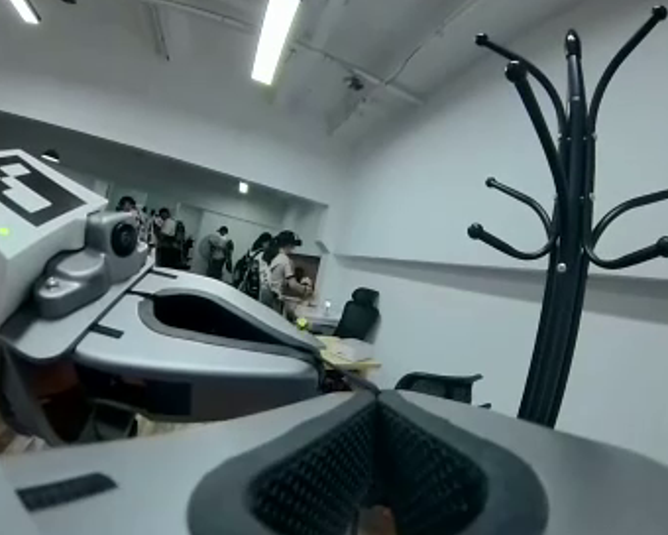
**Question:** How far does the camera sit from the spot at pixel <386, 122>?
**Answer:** Approximately 318 centimeters.

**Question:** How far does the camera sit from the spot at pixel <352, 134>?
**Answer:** Approximately 380 centimeters.

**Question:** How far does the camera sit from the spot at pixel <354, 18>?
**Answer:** Approximately 202 centimeters.

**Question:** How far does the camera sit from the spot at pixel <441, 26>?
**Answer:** Approximately 150 centimeters.

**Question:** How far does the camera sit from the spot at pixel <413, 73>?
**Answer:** Approximately 226 centimeters.

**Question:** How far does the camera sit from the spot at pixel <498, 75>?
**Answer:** Approximately 161 centimeters.

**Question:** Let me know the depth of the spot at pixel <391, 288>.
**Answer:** Maybe 260 centimeters.

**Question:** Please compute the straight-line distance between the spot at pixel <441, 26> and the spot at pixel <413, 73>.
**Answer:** It's about 77 centimeters.

